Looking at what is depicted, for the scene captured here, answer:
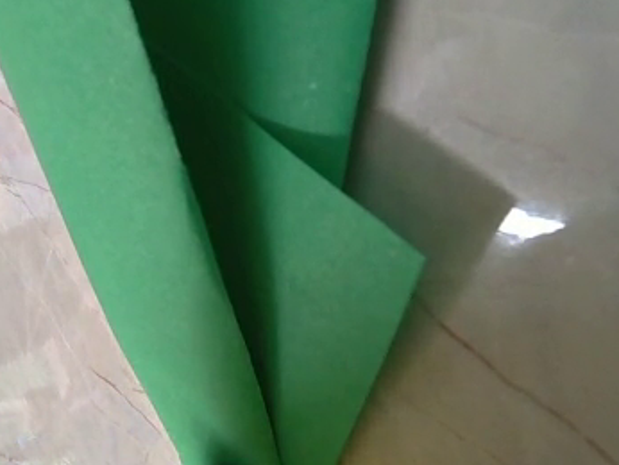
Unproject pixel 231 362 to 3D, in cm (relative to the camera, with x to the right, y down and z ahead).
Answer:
(-0.9, 1.4, 7.6)

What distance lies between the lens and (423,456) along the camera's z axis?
0.219 feet

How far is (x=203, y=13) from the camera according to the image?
2.43 inches

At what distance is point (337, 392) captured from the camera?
6.9cm

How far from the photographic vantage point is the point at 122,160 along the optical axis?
71mm

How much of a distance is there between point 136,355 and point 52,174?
2.6cm

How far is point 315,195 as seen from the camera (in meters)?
0.060

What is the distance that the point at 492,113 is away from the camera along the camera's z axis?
0.050 m

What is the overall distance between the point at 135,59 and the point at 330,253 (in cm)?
2.5

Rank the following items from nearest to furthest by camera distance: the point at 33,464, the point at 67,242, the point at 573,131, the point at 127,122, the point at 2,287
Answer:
the point at 573,131, the point at 127,122, the point at 67,242, the point at 2,287, the point at 33,464

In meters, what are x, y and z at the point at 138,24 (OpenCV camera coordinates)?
(-0.017, -0.020, 0.067)

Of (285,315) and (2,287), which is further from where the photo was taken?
(2,287)

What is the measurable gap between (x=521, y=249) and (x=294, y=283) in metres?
0.022

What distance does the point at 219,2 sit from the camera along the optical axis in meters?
0.060

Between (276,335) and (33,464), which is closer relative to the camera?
(276,335)

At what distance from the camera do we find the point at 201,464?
0.091 metres

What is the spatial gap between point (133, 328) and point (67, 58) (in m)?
0.035

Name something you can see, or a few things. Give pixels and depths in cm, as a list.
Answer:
- folded green paper (240, 31): 6.0 cm
